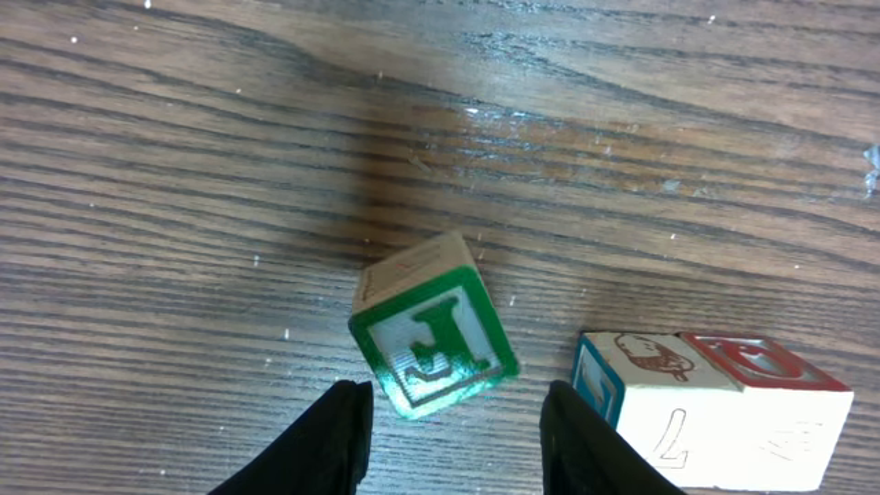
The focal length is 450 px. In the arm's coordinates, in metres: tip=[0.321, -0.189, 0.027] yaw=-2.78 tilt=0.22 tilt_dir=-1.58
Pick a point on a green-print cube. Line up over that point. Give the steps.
Green-print cube: at (422, 323)
Going straight down, the gripper lands at: (436, 404)
Error right in the image ≈ -0.003 m
Error up in the image ≈ 0.018 m
Image right, in the arm's axes = (cos(yaw), sin(yaw)) = (cos(-2.78), sin(-2.78)) = (-0.935, -0.354)
Image up, in the arm's axes = (-sin(yaw), cos(yaw)) = (0.354, -0.935)
Move = error right * image right + error up * image up = -0.003 * (-0.935, -0.354) + 0.018 * (0.354, -0.935) = (0.009, -0.016) m
New position = tip + move = (0.321, -0.189) + (0.009, -0.016) = (0.330, -0.205) m
Distance to move = sqrt(0.009^2 + (-0.016)^2) = 0.018 m
Already lined up (within 0.02 m)? 0.018 < 0.02, so yes
